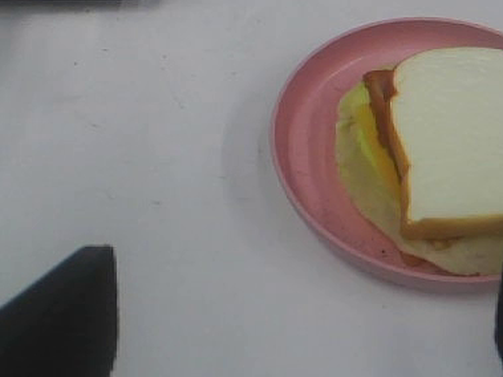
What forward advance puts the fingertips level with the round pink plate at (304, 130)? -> 31 cm
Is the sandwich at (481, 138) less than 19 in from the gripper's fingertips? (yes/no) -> yes
